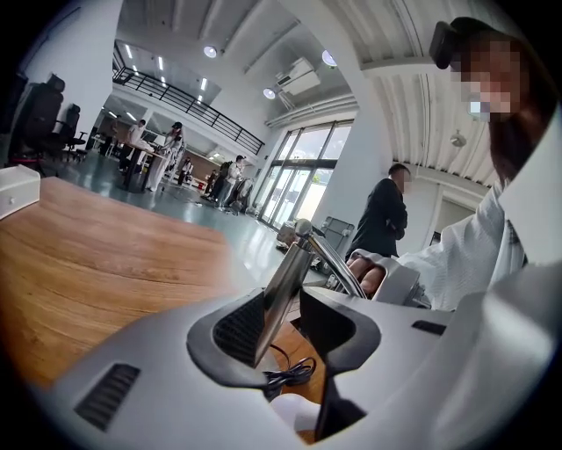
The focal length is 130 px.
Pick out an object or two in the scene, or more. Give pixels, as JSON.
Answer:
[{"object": "cable", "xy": [289, 375]}]

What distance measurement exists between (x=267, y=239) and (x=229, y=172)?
7.187 feet

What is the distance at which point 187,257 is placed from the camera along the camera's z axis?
38.0 centimetres

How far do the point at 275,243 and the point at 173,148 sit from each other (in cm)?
324.9

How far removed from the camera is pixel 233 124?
205.05 inches

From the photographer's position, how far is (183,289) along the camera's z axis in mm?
257

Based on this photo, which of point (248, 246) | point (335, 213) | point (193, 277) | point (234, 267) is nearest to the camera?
point (193, 277)

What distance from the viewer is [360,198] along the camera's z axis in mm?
2635

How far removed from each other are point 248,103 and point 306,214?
6.129m

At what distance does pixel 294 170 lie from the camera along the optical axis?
4.925 m

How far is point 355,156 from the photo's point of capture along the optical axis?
288.5 cm

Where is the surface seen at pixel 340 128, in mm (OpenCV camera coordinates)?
(2097, -3441, 3934)

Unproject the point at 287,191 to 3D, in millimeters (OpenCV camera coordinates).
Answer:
(221, -1271, 4948)

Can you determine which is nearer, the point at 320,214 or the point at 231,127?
the point at 320,214

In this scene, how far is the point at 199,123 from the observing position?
13.807ft

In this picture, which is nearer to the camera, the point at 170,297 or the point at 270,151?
the point at 170,297

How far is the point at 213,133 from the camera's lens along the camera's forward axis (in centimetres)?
476.0

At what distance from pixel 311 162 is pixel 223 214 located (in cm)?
345.4
